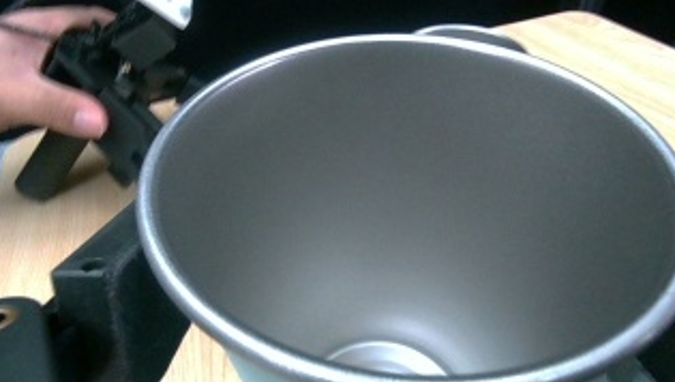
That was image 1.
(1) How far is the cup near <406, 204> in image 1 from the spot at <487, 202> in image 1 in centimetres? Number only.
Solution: 2.3
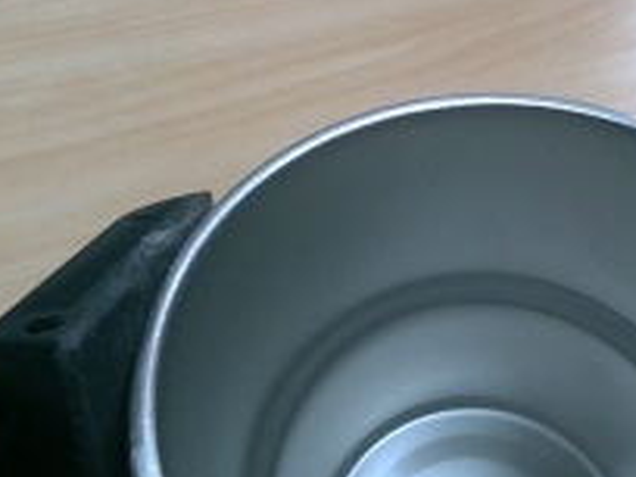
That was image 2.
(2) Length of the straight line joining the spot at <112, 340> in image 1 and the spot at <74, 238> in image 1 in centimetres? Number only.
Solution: 26.0
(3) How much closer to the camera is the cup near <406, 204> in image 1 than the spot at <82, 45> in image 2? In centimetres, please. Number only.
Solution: 16.3
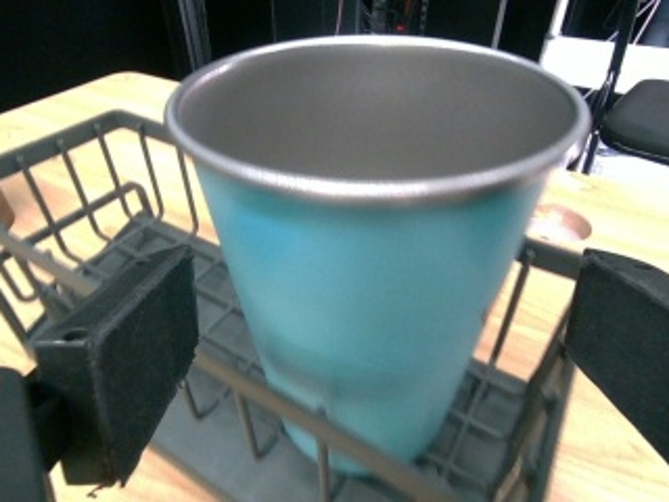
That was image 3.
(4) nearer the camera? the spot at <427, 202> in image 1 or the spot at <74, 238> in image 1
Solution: spot at <427, 202> in image 1
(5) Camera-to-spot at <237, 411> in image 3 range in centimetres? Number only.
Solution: 19.1
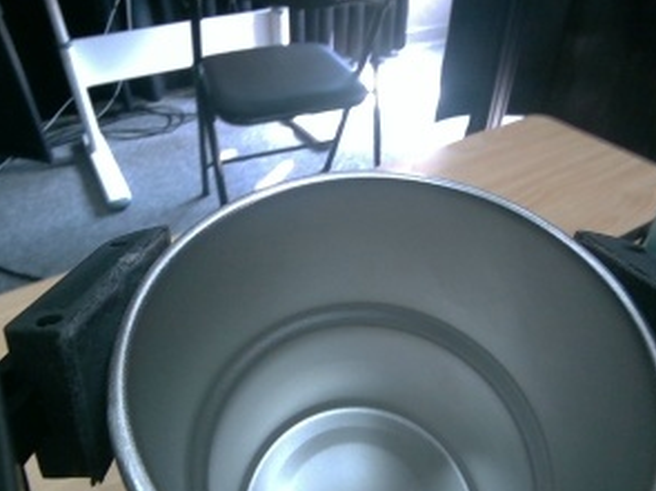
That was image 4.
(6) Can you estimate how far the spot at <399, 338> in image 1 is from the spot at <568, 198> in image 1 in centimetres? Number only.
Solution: 7.8
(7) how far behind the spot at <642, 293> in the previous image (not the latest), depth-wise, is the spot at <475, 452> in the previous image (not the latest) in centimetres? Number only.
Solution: 9.6
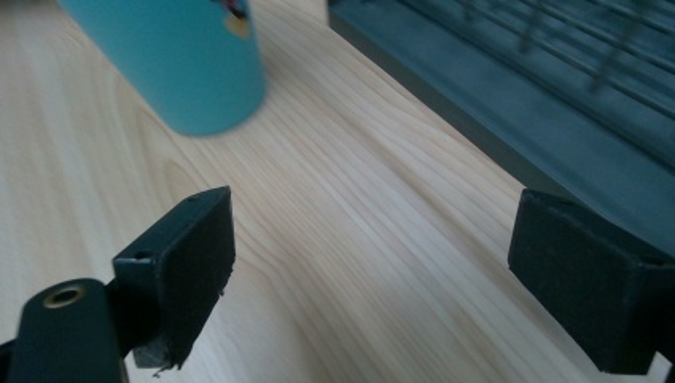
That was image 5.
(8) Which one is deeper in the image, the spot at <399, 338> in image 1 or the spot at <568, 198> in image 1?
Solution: spot at <399, 338> in image 1
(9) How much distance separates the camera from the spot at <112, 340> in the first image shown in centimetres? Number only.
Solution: 6.5
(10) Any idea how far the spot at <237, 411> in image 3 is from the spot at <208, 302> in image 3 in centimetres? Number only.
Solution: 6.0
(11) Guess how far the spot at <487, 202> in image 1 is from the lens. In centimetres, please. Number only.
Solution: 11.3
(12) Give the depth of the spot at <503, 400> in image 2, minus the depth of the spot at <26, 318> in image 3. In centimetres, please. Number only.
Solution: -15.3
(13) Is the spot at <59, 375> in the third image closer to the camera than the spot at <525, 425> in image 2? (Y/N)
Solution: Y.
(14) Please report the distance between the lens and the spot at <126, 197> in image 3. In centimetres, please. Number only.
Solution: 36.0
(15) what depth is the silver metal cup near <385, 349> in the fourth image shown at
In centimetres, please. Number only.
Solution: 10.2
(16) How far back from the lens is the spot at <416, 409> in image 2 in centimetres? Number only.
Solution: 10.8
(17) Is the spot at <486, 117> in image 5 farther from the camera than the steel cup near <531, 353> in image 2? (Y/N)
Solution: Y.
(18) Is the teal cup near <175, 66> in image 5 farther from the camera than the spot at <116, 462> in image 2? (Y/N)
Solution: Y.
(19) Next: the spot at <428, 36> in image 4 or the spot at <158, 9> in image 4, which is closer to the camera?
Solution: spot at <158, 9> in image 4
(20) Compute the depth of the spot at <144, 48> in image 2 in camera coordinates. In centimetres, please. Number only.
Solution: 28.5
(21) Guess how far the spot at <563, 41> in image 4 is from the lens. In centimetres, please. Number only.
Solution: 142.9
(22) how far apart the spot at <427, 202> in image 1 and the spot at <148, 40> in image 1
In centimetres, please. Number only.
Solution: 20.0
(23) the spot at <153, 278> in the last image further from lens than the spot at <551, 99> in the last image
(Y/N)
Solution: N.
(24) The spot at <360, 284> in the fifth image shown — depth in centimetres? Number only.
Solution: 13.1
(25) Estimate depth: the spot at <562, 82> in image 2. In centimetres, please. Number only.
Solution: 24.9
